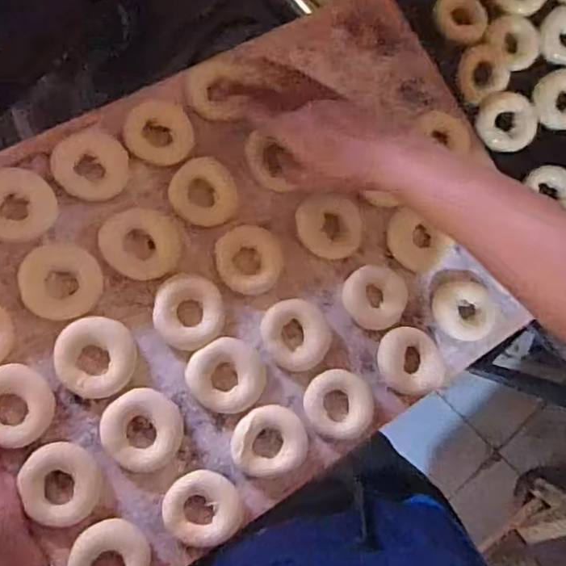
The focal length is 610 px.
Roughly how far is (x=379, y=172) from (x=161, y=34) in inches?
29.70

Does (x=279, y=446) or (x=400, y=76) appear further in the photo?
(x=400, y=76)

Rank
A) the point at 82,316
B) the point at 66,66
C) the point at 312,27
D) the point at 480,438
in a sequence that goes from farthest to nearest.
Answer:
the point at 480,438 → the point at 66,66 → the point at 312,27 → the point at 82,316

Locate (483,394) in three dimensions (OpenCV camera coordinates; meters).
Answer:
(0.521, 0.291, 1.572)

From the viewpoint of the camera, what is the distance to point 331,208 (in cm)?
64.0

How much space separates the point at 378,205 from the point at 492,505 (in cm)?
124.1

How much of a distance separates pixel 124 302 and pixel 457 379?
3.944ft

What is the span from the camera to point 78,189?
0.587m

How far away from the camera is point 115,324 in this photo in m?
0.564

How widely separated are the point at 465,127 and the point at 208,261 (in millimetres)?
326

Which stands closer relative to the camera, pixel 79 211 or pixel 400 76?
pixel 79 211

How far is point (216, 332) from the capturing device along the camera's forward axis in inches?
23.33

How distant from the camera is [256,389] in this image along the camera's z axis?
59.0 centimetres

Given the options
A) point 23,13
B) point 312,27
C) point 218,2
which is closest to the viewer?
point 312,27

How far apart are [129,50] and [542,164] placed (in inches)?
28.46

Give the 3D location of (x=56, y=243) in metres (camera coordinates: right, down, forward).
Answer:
(-0.214, -0.037, 0.576)

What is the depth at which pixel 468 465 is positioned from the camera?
160.9 cm

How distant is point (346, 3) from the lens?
2.298ft

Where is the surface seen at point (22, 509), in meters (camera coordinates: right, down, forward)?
(-0.228, 0.198, 0.526)

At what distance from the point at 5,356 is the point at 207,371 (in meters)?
0.183

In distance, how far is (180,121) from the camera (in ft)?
2.052

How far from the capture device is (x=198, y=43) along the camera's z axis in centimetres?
115.7

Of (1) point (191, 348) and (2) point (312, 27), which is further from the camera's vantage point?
(2) point (312, 27)
